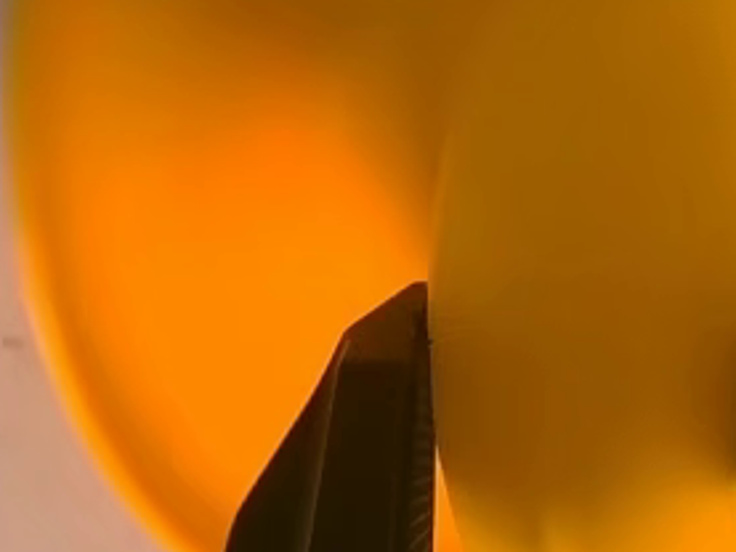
Could you check if the banana @ (x=609, y=229) is closer to the camera than 0.05 m?
Answer: no
Which of point (x=261, y=516) and point (x=232, y=1) is the camera farther from?
Answer: point (x=232, y=1)
How long would a straight line from the yellow plate @ (x=251, y=126) to the banana @ (x=609, y=229) be, in m? No need to be exact. Just the number.
Answer: 0.06
How much distance separates the camera from the yellow plate @ (x=251, y=126), in m? No need to be exact. Just the number.
Answer: 0.15
the camera and point (x=67, y=285) less than 0.3 m apart?
Answer: yes
How far back from the lens is point (x=57, y=237), in m? No need to be exact. Just the number.
Answer: 0.14
